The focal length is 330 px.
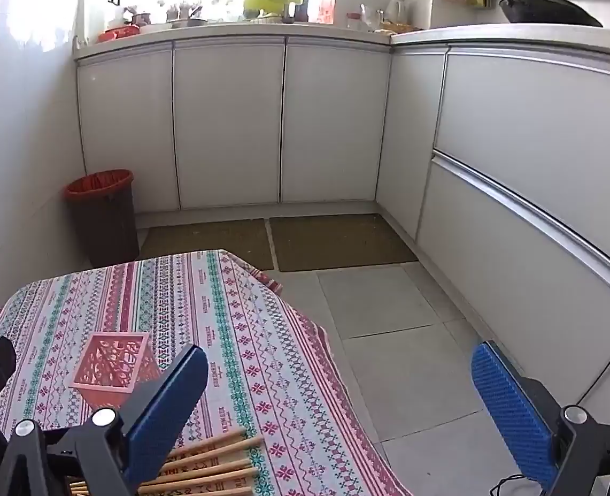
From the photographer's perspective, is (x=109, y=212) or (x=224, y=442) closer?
(x=224, y=442)

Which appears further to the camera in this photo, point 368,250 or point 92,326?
point 368,250

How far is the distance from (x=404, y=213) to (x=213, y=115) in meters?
0.764

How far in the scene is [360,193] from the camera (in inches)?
53.04

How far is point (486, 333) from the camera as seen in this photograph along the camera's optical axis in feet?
2.396

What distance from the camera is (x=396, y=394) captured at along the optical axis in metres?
0.640

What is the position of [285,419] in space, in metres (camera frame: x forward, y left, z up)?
(0.331, 0.025, -0.188)

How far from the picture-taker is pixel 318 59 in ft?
3.404

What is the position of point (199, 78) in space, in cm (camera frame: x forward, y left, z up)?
(100.2, 37.9, 58.6)

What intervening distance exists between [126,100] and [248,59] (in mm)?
462

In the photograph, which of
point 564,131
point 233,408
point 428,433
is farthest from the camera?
point 428,433

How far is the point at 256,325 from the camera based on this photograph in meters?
0.466

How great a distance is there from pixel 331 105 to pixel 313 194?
362 mm

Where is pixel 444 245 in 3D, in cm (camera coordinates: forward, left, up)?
(87.7, -39.4, 0.9)

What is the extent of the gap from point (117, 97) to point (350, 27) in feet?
3.783

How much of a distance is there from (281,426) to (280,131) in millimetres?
1040

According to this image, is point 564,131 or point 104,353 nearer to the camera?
point 104,353

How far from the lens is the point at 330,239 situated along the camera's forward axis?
122.9cm

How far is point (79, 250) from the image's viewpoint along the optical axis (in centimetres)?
102.7

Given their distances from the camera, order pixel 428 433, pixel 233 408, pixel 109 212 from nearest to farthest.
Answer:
pixel 233 408
pixel 428 433
pixel 109 212

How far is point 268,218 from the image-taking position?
1.341 m

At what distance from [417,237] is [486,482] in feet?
2.513

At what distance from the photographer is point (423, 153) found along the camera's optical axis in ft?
3.091
